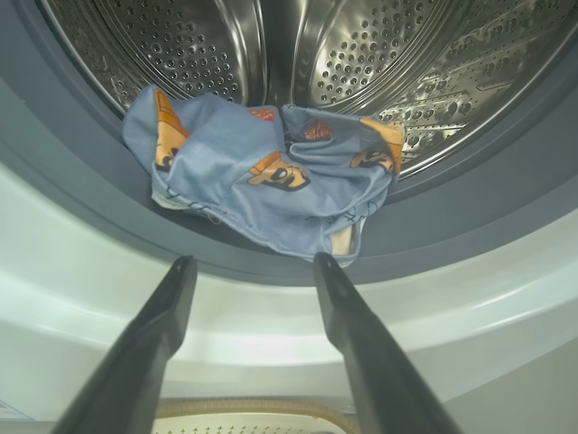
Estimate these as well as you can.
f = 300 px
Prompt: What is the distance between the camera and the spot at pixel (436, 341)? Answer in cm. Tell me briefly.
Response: Measured from the camera, the spot at pixel (436, 341) is 24.1 cm away.

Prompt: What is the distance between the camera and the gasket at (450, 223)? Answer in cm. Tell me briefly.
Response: Measured from the camera, the gasket at (450, 223) is 19.6 cm away.

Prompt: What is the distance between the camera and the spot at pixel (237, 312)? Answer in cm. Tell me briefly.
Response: Measured from the camera, the spot at pixel (237, 312) is 19.2 cm away.

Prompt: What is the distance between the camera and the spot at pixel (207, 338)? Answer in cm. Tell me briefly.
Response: Measured from the camera, the spot at pixel (207, 338) is 20.6 cm away.

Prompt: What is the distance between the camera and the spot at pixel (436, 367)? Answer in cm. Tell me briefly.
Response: Measured from the camera, the spot at pixel (436, 367) is 28.4 cm away.

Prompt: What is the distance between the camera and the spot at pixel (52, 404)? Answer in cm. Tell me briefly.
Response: Measured from the camera, the spot at pixel (52, 404) is 21.7 cm away.

